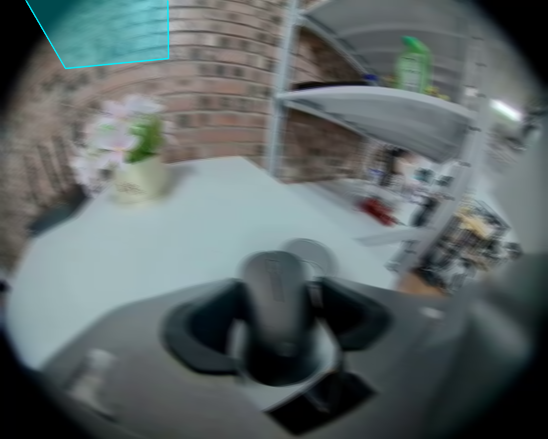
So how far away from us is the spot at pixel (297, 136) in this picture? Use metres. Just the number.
0.588
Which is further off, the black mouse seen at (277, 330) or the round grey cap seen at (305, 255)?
round grey cap
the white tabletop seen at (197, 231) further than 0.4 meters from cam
Nope
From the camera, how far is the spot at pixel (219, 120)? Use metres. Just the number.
0.388
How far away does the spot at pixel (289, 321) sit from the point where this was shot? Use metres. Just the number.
0.067
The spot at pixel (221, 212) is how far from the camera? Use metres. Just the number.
0.190
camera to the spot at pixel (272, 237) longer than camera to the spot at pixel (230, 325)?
Yep
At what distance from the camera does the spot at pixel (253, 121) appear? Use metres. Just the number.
0.452
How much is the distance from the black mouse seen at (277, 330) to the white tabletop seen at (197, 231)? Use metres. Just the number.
0.144
